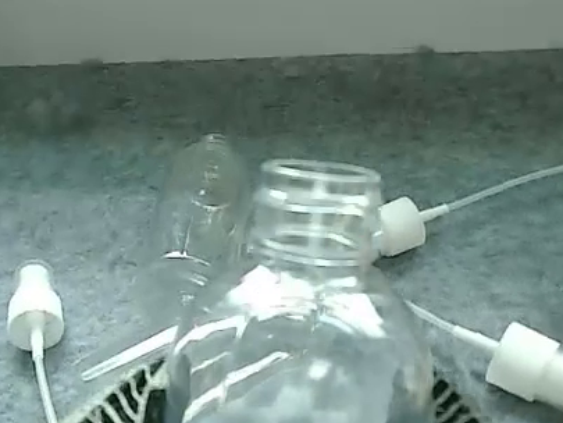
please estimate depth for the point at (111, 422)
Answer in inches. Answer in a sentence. The point at (111, 422) appears at a camera distance of 3.9 inches.
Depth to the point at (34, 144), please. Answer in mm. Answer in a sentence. From the viewpoint of this photo, the point at (34, 144) is 410 millimeters away.
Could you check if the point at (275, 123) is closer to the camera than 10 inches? no
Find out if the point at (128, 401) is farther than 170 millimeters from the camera no
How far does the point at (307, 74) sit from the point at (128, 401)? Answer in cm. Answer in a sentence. Measured in 3D, the distance from the point at (128, 401) to the point at (307, 74) is 36.1 centimeters.
